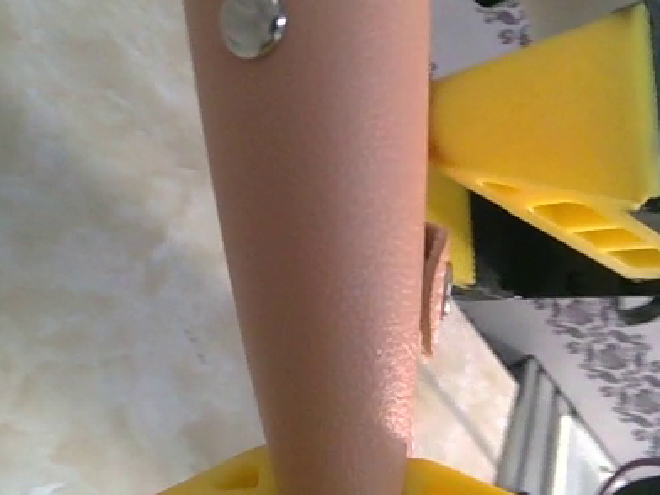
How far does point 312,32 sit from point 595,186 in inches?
2.58

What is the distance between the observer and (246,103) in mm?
61

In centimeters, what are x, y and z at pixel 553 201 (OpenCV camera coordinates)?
(3.8, -0.8, 11.3)

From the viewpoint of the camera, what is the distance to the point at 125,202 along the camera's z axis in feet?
1.241

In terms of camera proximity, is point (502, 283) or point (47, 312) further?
point (47, 312)

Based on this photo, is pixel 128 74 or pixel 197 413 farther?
pixel 128 74

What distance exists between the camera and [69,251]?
33.0cm

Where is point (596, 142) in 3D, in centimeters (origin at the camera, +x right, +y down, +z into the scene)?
(4.3, -1.7, 10.7)

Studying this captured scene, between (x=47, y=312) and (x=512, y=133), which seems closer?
(x=512, y=133)

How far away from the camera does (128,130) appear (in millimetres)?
419

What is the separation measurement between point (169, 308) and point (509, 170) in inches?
10.91

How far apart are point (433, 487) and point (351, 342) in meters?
0.028

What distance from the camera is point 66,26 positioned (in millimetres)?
430

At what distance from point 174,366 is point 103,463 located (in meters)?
0.069

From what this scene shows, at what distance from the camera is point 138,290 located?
34.9cm

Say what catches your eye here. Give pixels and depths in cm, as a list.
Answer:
- card holder [308,276]: 6.2 cm

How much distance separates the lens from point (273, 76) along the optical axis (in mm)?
60

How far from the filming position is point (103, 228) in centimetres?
35.5
